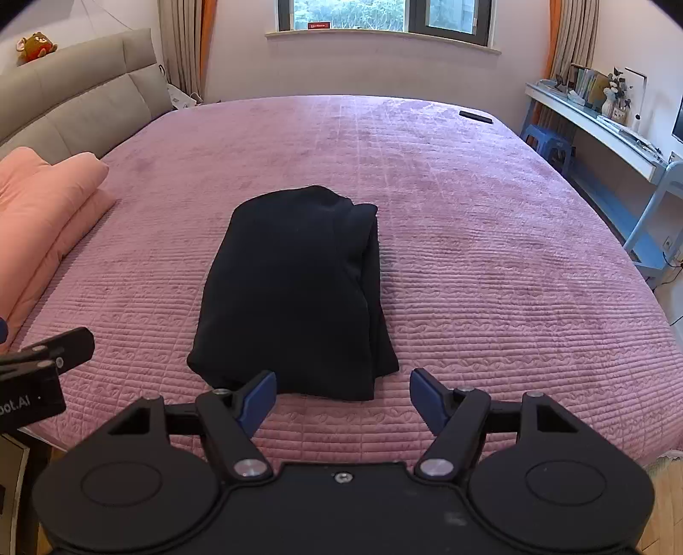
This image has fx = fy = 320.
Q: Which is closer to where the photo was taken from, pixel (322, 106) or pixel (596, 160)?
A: Pixel (322, 106)
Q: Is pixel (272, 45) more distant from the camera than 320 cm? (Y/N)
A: N
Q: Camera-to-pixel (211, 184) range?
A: 70.2 cm
